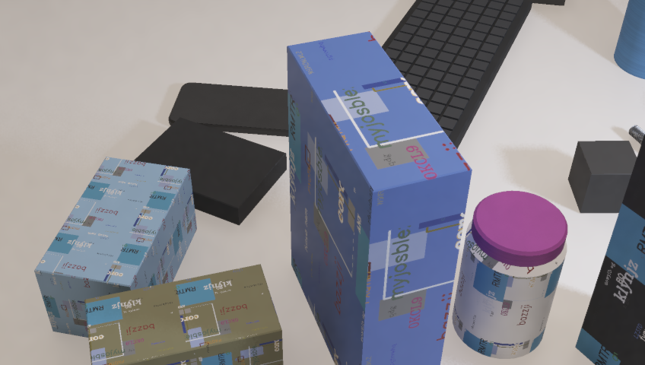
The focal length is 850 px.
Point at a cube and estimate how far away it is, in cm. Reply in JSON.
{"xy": [601, 175], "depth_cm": 74.4}
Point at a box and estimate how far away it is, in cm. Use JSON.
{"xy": [117, 239], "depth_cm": 64.5}
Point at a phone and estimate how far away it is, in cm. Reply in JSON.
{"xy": [233, 108], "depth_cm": 87.6}
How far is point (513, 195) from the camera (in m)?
0.617
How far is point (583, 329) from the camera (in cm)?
64.2
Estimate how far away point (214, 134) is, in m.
0.821
